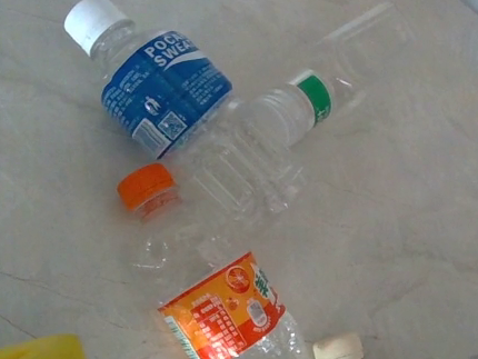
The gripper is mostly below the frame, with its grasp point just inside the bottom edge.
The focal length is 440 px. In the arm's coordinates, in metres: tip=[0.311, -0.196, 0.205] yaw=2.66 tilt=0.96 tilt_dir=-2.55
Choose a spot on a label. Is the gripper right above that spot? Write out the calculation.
Label: at (167, 86)
Going straight down, the gripper lands at: (111, 354)
Gap right in the image ≈ -0.004 m
Gap up in the image ≈ 0.132 m
Image right, in the arm's axes = (cos(yaw), sin(yaw)) = (cos(2.66), sin(2.66)) = (-0.886, 0.463)
Image up, in the arm's axes = (-sin(yaw), cos(yaw)) = (-0.463, -0.886)
Move = gap right × image right + gap up × image up = -0.004 × (-0.886, 0.463) + 0.132 × (-0.463, -0.886) = (-0.058, -0.119) m
New position = tip + move = (0.311, -0.196) + (-0.058, -0.119) = (0.253, -0.315) m
Distance to move = √((-0.058)² + (-0.119)²) = 0.132 m
Lined up (within 0.02 m)? 0.132 ≥ 0.02, so no
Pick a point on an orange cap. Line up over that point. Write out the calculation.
Orange cap: at (152, 179)
Going straight down, the gripper lands at: (111, 354)
Gap right in the image ≈ 0.003 m
Gap up in the image ≈ 0.092 m
Image right, in the arm's axes = (cos(yaw), sin(yaw)) = (cos(2.66), sin(2.66)) = (-0.886, 0.463)
Image up, in the arm's axes = (-sin(yaw), cos(yaw)) = (-0.463, -0.886)
Move = gap right × image right + gap up × image up = 0.003 × (-0.886, 0.463) + 0.092 × (-0.463, -0.886) = (-0.045, -0.080) m
New position = tip + move = (0.311, -0.196) + (-0.045, -0.080) = (0.266, -0.276) m
Distance to move = √((-0.045)² + (-0.080)²) = 0.092 m
Lined up before the move (within 0.02 m)? 0.092 ≥ 0.02, so no
